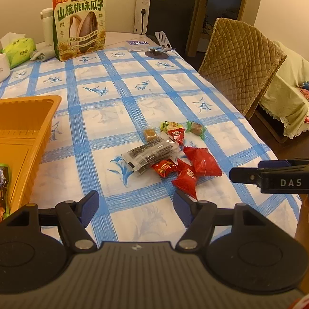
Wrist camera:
The distance from the camera to the blue-and-white checked cloth at pixel column 140, row 95 is 40 cm.
The distance from the camera to the green tissue pack at pixel column 18, row 48 is 42 cm.
The distance from the camera to the large sunflower-seed bag at pixel column 79, row 28 is 43 cm.
The distance from the camera to the spot at pixel column 172, row 224 is 23 cm.
The distance from the camera to the small brown cube-shaped sweet at pixel column 149, row 133 is 31 cm.
